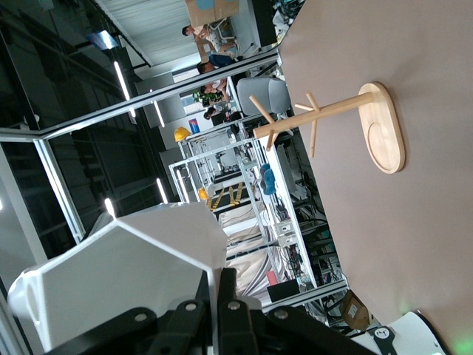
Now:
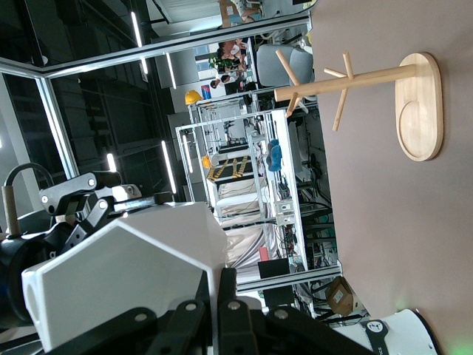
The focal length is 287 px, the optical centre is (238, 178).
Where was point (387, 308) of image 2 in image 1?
[393, 314]
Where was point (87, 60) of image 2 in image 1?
[80, 118]
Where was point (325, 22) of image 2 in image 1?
[292, 58]
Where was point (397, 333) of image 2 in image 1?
[403, 337]
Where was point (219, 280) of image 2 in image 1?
on the gripper
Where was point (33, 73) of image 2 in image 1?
[31, 137]
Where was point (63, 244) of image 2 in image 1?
hidden
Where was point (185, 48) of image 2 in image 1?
[170, 95]
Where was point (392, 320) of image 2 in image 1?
[397, 324]
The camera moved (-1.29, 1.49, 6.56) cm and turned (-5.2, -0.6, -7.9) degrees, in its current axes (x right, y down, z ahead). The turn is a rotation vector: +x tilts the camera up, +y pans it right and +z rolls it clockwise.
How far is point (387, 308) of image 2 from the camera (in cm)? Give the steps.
Match in image 1: (393, 314)
Lens distortion: small
Corrected for the turn = (393, 314) rotated by (5.2, 0.6, 7.9) degrees = (373, 303)
Parallax in x = 373 − 387 = -14 px
Pixels from centre = 373 − 238 = 135 px
Depth = (focal length × move right − pixels from centre × move ahead) ÷ parallax = (287 × (-1.29) − 135 × 6.56) ÷ (-14) = (-370.23 − 885.6) ÷ (-14) = -1255.83 ÷ (-14) = 89.7 cm
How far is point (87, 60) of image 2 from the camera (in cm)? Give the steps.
Match in image 1: (80, 118)
Lens distortion: small
Corrected for the turn = (80, 118) rotated by (5.2, 0.6, 7.9) degrees = (91, 69)
Parallax in y = 69 − 60 = 9 px, too small to triangulate
Depth ≈ 115.4 cm
